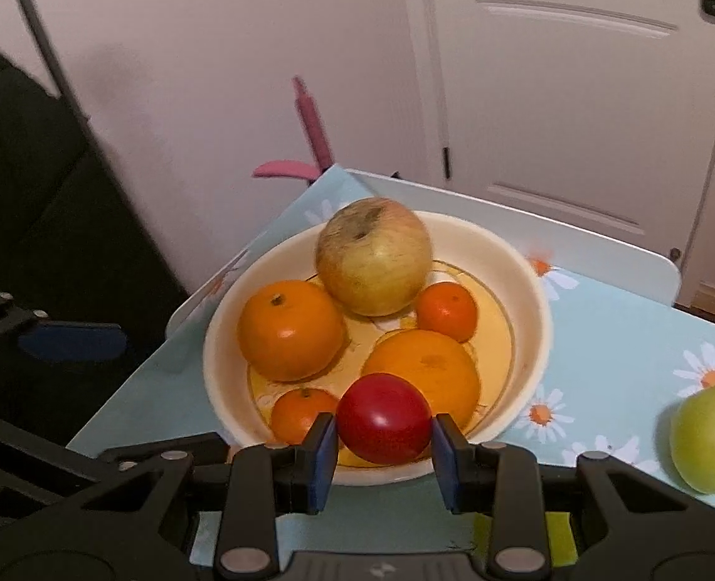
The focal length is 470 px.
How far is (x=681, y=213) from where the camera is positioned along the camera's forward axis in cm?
98.5

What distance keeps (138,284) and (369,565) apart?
596 millimetres

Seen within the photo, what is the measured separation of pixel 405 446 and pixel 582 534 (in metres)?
0.066

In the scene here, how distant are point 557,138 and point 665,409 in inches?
41.52

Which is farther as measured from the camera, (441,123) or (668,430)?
(441,123)

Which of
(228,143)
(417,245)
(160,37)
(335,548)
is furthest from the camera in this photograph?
(228,143)

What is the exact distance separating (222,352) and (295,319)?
58mm

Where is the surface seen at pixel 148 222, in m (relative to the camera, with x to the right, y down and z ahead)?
(-0.356, -0.119, 0.739)

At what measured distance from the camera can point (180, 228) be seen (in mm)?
800

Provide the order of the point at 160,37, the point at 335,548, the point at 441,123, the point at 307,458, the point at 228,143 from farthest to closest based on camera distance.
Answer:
the point at 441,123 → the point at 228,143 → the point at 160,37 → the point at 335,548 → the point at 307,458

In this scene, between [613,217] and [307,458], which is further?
[613,217]

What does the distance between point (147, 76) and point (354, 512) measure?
70.7 cm

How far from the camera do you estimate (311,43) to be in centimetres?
89.0

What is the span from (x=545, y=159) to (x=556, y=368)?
1069 mm

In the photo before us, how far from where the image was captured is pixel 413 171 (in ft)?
4.477

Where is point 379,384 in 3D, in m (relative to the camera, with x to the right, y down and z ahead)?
(0.006, 0.028, 0.139)

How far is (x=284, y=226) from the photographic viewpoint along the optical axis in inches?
13.12

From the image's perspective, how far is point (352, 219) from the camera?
27.9 centimetres

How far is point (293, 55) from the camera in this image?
863mm

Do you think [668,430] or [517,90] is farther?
[517,90]

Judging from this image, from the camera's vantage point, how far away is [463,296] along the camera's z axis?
260 mm

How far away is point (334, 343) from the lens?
25.7 centimetres

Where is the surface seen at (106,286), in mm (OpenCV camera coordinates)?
(-312, -9, 522)
